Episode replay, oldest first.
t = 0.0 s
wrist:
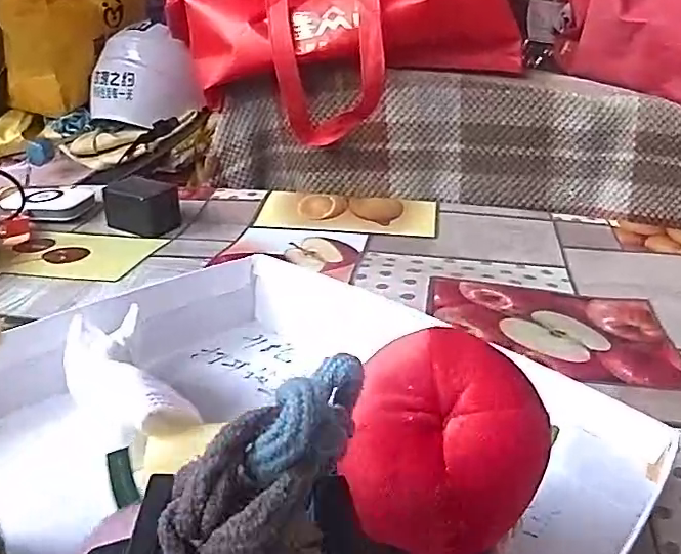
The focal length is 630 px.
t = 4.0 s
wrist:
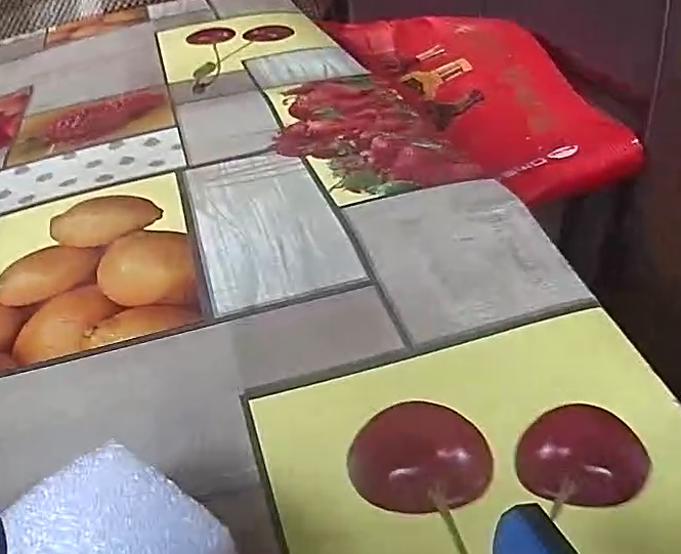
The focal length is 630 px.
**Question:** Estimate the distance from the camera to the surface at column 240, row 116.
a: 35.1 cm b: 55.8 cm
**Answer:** a

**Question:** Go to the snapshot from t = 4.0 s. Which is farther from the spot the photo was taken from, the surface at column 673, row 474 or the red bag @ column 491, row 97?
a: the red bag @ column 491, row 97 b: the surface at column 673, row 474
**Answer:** a

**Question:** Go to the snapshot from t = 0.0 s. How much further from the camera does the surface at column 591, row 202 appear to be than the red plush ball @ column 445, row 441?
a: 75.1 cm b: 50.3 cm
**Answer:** b

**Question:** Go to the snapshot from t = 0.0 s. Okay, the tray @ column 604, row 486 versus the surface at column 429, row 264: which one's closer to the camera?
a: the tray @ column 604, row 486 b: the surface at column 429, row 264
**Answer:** a

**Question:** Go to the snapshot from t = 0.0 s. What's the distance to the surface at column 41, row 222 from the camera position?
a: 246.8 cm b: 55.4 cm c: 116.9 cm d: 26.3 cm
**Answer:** b

